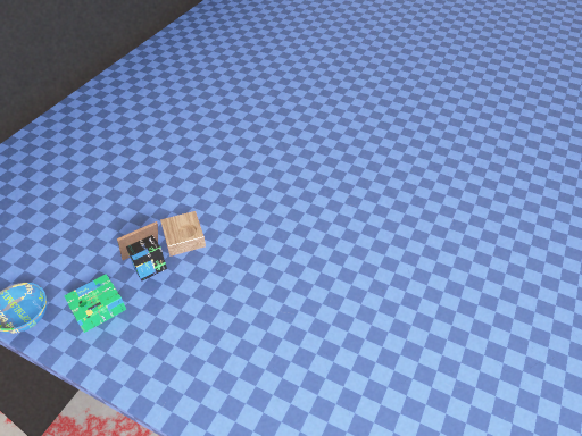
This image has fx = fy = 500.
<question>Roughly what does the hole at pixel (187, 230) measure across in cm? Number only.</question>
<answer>2.9</answer>
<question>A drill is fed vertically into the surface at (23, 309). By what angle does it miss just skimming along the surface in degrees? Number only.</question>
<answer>90</answer>
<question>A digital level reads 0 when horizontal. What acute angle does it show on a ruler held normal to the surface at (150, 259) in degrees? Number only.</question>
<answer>1</answer>
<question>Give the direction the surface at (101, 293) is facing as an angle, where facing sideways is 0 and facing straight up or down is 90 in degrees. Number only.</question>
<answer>89</answer>
